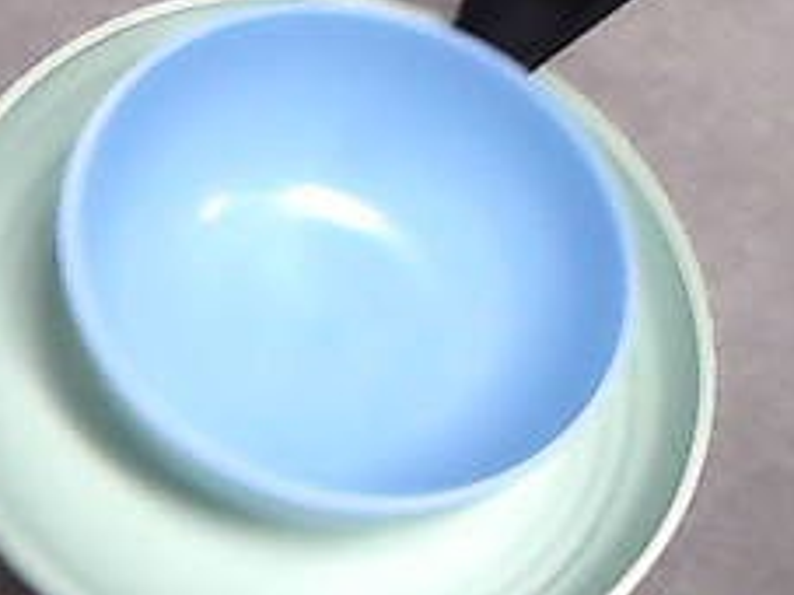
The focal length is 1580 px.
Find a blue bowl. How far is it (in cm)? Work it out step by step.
Location: (344, 236)
Endpoints: (227, 22), (465, 497)
Apparent size = sqrt((465 - 227)^2 + (497 - 22)^2) = 531 px
Physical size: about 14.5 cm
Distance from the camera = focal length * physical size / apparent size = 1580 * 14.5 / 531 = 43.1 cm
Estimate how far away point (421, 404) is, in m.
0.441
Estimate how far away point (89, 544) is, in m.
0.391
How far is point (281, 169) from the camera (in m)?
0.460
